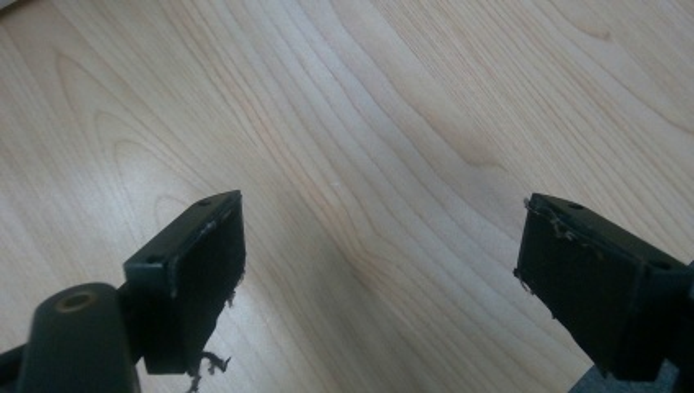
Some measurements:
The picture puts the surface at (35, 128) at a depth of 14.3 cm.
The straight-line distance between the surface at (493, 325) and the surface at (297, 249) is 8.9 cm.
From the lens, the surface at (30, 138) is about 14.3 cm away.
